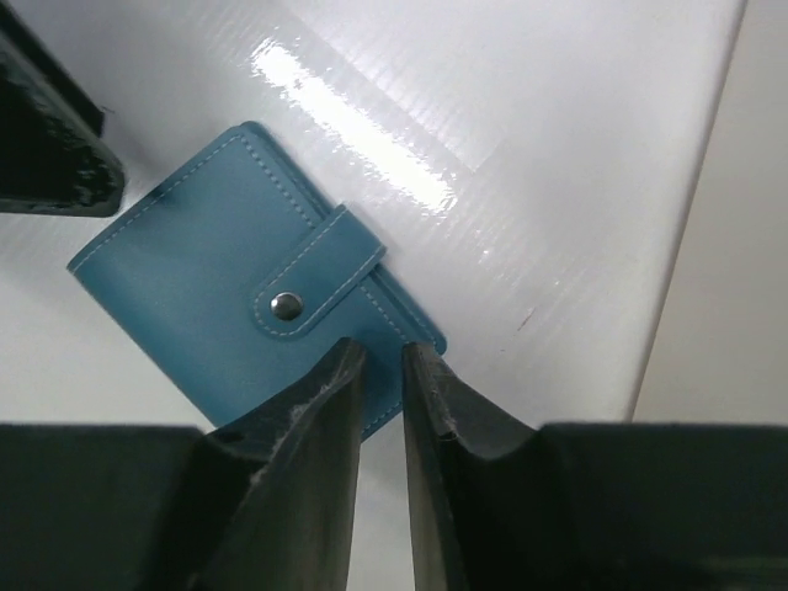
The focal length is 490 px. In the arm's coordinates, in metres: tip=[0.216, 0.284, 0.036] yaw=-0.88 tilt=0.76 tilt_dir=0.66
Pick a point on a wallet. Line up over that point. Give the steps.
Wallet: pixel (234, 273)
Spot straight below the gripper: (385, 348)
Offset right in the image ≈ -0.049 m
Offset up in the image ≈ 0.025 m
Image right, in the arm's axes = (cos(yaw), sin(yaw)) = (cos(-0.88), sin(-0.88)) = (0.637, -0.771)
Image up, in the arm's axes = (-sin(yaw), cos(yaw)) = (0.771, 0.637)
Move = offset right × image right + offset up × image up = -0.049 × (0.637, -0.771) + 0.025 × (0.771, 0.637) = (-0.012, 0.054) m
New position = tip + move = (0.216, 0.284) + (-0.012, 0.054) = (0.204, 0.338) m
Length of the move = √((-0.012)² + 0.054²) = 0.055 m
Already lined up (within 0.02 m)? 0.055 ≥ 0.02, so no
